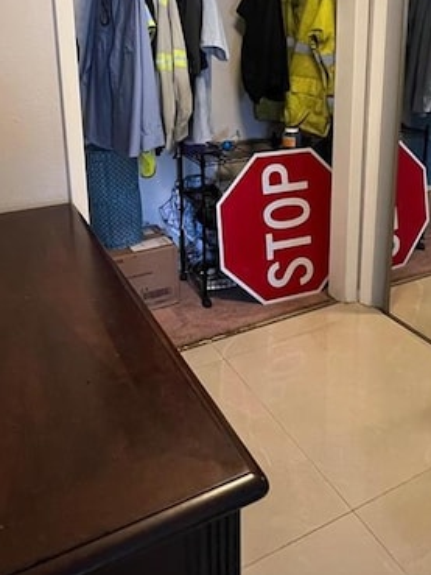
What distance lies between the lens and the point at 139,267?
2.68 metres

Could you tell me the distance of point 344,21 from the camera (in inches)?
85.5

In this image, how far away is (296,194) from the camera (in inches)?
104

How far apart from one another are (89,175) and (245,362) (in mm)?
1103

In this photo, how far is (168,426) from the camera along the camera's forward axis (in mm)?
915

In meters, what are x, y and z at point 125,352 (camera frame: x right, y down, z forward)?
(-0.17, 0.10, 1.07)

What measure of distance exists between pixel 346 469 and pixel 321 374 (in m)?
0.48

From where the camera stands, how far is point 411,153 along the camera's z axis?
242cm

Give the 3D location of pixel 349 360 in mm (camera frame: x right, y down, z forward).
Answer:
(577, 271, 2432)

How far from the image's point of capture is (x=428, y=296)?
107 inches

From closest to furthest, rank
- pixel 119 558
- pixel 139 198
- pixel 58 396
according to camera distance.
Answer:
pixel 119 558 < pixel 58 396 < pixel 139 198

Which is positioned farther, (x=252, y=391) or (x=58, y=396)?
(x=252, y=391)

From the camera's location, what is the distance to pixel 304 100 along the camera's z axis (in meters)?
2.60

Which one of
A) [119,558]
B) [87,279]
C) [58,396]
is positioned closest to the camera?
[119,558]

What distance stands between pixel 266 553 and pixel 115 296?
912 mm

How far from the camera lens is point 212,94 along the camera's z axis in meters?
2.66

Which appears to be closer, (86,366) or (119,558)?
(119,558)

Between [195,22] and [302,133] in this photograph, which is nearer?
[195,22]

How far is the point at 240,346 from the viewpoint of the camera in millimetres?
2556

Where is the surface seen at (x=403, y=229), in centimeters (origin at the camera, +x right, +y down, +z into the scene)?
(93, -31, 262)

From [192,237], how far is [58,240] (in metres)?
1.42

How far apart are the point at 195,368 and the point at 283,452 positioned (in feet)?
1.81

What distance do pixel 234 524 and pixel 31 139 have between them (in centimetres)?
133
